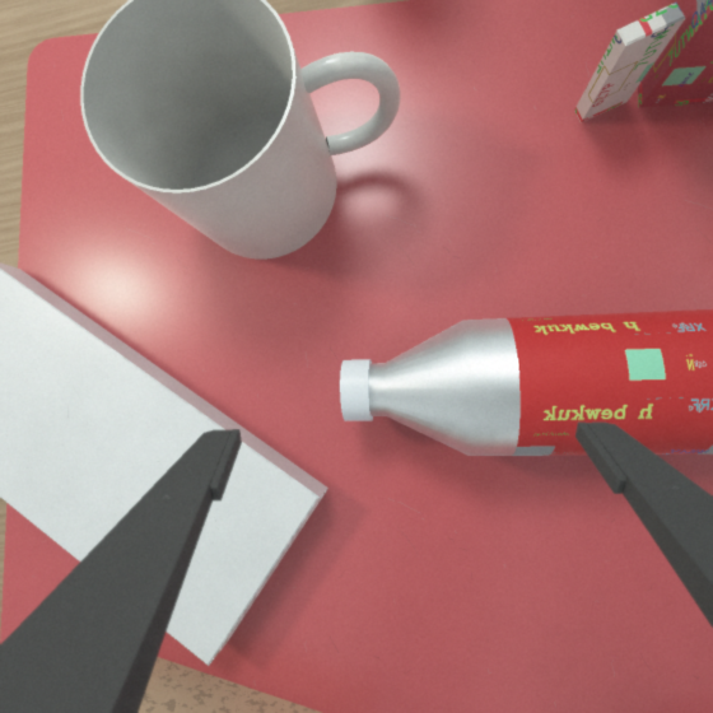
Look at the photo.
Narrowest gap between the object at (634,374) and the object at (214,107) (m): 0.07
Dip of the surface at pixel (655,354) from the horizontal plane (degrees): 20
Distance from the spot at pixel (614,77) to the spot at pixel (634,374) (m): 0.14
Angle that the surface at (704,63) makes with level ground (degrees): 90
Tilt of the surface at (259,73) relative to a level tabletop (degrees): 89
